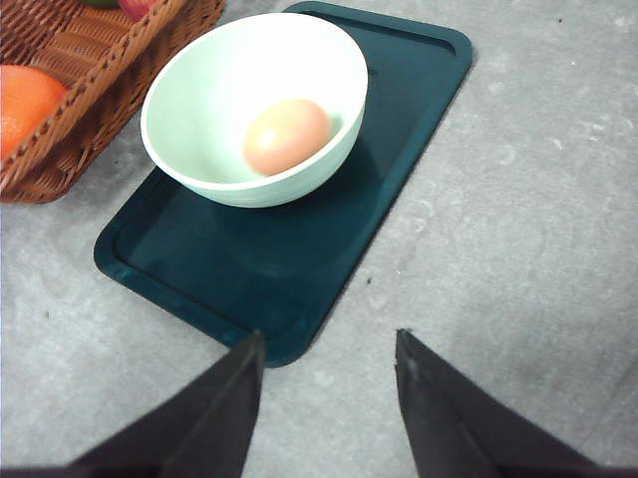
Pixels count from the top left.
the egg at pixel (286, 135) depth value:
26 centimeters
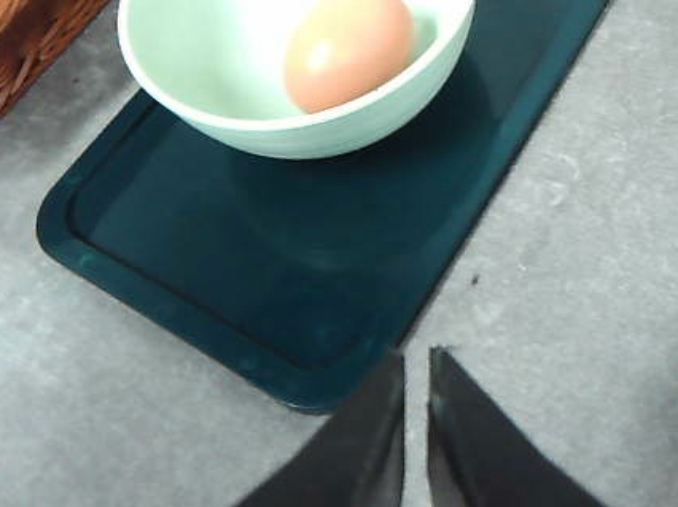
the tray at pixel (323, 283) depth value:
27 centimeters
